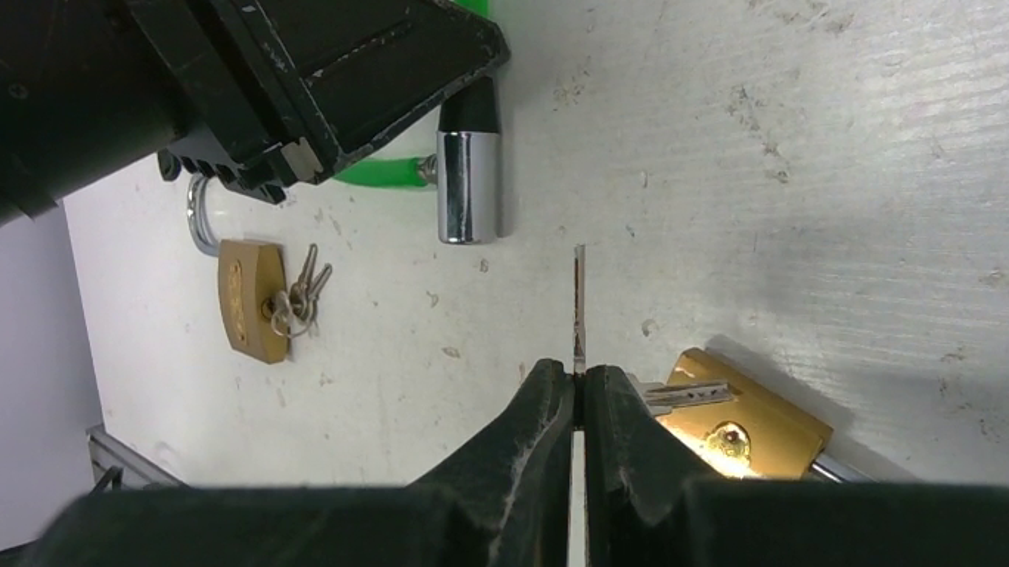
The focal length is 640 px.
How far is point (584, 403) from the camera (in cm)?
12.5
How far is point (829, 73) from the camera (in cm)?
15.7
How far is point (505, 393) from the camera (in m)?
0.253
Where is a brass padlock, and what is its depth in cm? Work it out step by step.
Pixel: (250, 259)
Edges: (251, 242), (254, 358)
Size in the image = √((254 - 251)² + (358 - 242)²) = 116 px
Actual size ≈ 6.7 cm
Distance from the camera = focal length × actual size / size in the image = 640 × 6.7 / 116 = 37.0 cm
